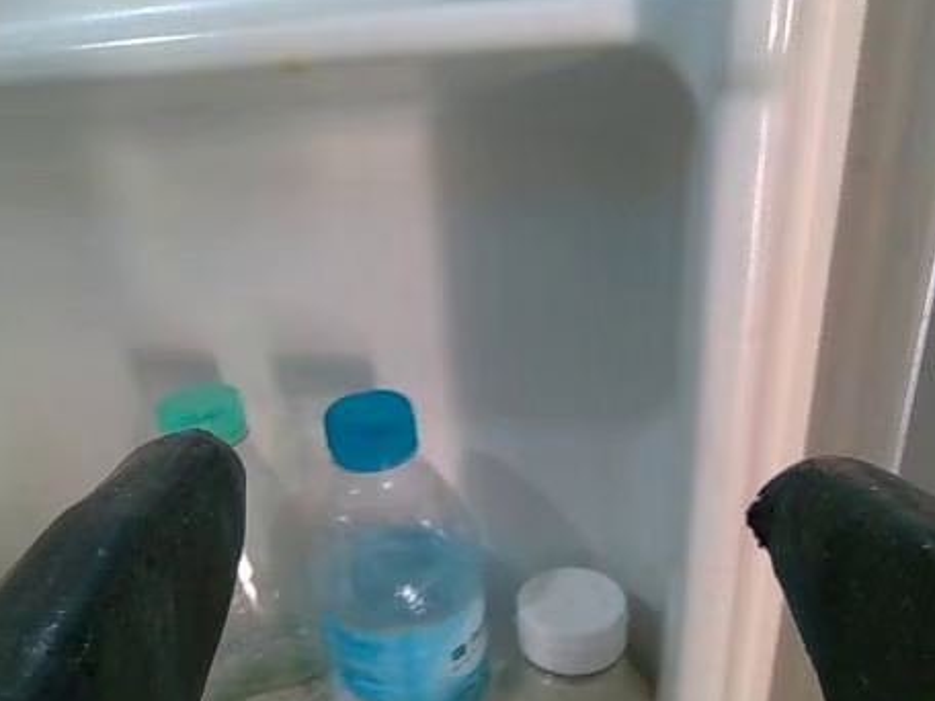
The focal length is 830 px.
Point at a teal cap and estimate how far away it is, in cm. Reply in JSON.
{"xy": [208, 406], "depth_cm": 28.5}
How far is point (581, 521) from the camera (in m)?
0.292
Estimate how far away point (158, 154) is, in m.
0.273
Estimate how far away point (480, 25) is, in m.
0.165
